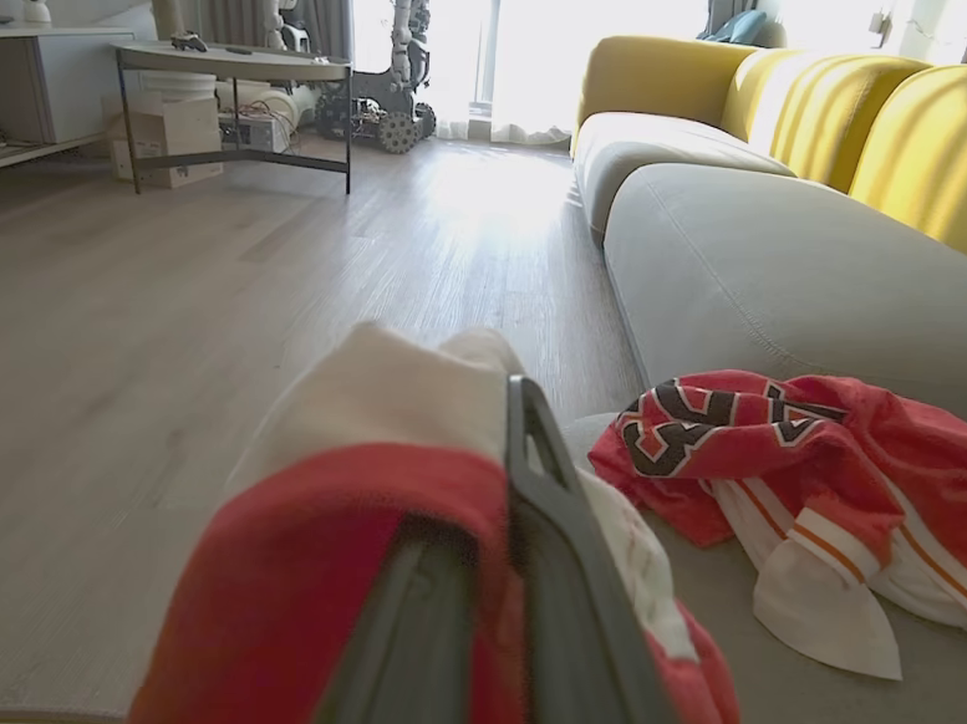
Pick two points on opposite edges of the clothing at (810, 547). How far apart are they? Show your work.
True span ~ 13.2 cm
Opposite edges: (779, 638), (867, 386)
Span in pixels = sqrt((867 - 779)**2 + (638 - 386)**2) = 267 px
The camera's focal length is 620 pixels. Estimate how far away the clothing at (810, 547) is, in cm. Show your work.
Depth = focal length * true span / span in pixels = 620 * 13.2 / 267 = 30.7 cm
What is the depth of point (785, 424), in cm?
31.1
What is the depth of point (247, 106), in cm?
284.2
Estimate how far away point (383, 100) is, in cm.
332.3
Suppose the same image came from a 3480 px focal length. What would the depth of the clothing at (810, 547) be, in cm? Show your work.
Depth = focal length * true span / span in pixels = 3480 * 13.2 / 267 = 172.0 cm
